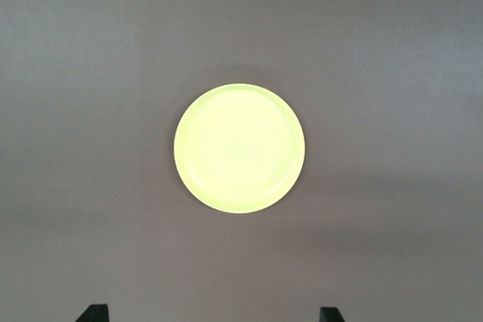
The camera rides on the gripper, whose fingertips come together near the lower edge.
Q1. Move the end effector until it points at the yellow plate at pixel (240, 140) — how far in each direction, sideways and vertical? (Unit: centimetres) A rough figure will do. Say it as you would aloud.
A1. Right: one centimetre, then up: eight centimetres

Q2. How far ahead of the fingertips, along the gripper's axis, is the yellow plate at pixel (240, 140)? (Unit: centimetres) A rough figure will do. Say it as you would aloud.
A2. Thirty-six centimetres

